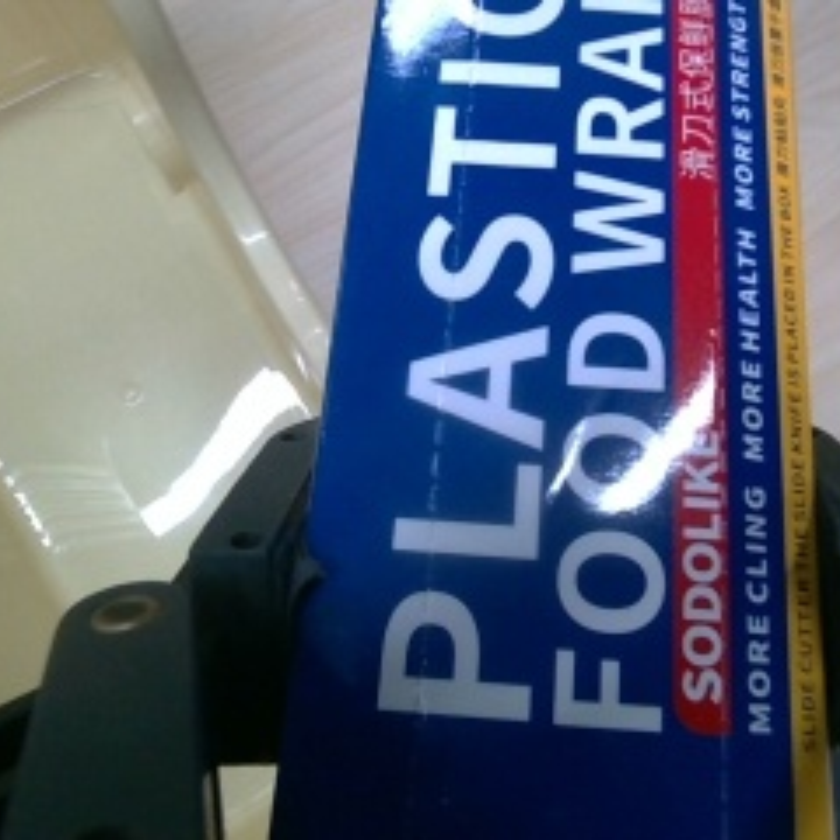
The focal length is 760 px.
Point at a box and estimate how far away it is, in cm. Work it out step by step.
Pixel: (568, 404)
Edge pixels: (323, 420), (806, 420)
Span in the image = 806 - 323 = 483 px
Physical span ≈ 5.4 cm
Distance from the camera = focal length * physical span / span in the image = 760 * 5.4 / 483 = 8.5 cm
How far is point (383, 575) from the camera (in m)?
0.08
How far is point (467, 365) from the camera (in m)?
0.09
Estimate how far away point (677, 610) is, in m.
0.08
